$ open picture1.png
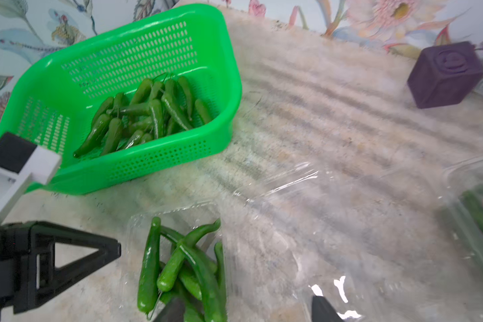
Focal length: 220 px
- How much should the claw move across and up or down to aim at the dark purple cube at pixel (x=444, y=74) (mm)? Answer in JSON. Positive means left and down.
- {"left_mm": -263, "down_mm": -77}
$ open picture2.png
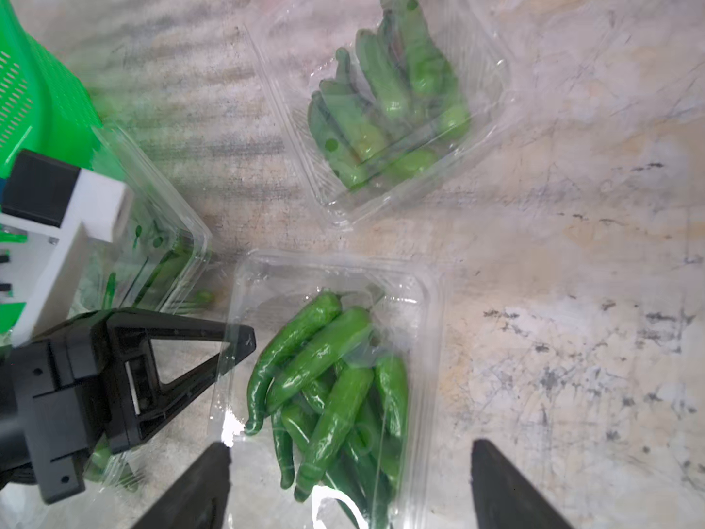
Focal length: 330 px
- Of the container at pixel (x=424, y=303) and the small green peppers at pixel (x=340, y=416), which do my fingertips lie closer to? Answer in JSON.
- {"result": "small green peppers"}
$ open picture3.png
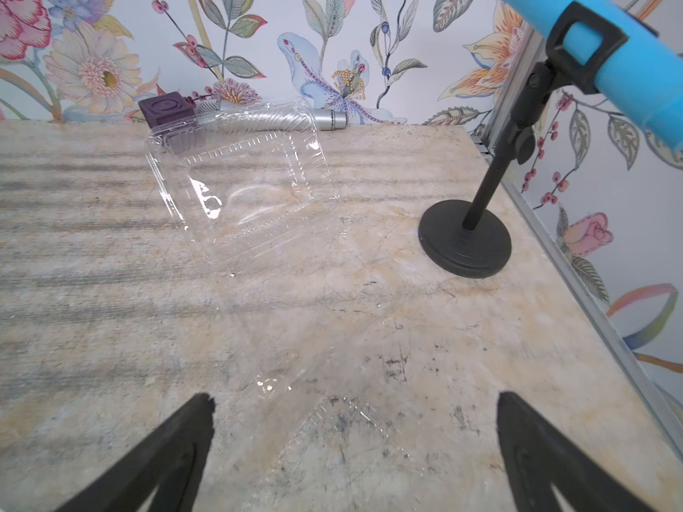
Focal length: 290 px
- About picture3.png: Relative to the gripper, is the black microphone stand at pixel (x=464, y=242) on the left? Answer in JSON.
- {"result": false}
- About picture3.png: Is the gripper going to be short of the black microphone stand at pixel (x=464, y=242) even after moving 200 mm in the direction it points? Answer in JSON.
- {"result": true}
